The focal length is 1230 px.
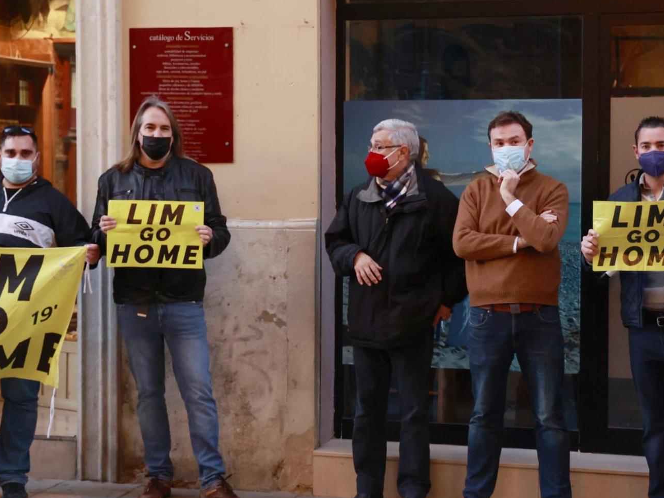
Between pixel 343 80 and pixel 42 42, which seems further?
pixel 42 42

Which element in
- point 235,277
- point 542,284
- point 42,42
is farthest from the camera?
point 42,42

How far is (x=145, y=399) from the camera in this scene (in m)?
6.85

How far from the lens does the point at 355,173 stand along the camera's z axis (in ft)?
23.8

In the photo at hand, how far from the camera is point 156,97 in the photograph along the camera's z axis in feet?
22.4

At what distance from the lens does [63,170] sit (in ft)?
28.0

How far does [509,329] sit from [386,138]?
1184 mm

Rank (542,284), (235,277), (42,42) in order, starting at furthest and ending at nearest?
(42,42) > (235,277) > (542,284)

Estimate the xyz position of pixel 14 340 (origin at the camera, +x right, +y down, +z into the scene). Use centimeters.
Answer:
(-172, 49, 673)

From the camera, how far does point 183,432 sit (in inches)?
283

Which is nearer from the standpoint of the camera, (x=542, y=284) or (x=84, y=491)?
(x=542, y=284)

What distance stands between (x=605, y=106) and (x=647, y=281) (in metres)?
1.29

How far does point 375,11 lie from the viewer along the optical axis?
7177 mm

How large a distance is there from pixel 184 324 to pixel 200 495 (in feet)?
3.16

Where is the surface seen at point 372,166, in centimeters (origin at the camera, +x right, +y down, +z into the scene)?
(21, -43, 632)

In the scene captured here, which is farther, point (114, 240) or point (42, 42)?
point (42, 42)

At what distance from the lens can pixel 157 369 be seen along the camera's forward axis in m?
6.83

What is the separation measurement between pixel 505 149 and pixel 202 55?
2017 mm

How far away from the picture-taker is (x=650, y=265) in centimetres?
576

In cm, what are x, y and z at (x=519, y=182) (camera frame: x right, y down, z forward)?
(94, -33, 614)

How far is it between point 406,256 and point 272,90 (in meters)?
1.36

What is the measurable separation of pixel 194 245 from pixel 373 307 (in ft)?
3.29

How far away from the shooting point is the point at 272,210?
23.2 feet
